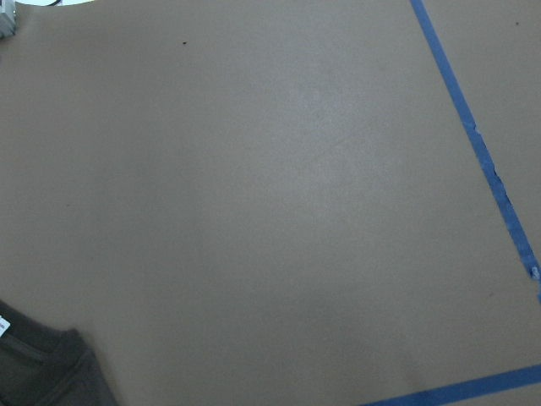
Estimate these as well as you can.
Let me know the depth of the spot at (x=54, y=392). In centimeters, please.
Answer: That's 26.2 centimeters.
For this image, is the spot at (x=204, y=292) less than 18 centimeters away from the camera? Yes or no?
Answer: no
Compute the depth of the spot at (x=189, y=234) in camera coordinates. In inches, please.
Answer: Its depth is about 11.6 inches.
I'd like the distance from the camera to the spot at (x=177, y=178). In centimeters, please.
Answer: 31.3 centimeters.
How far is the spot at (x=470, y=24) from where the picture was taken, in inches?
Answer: About 13.6 inches.
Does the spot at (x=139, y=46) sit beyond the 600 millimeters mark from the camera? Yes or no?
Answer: no
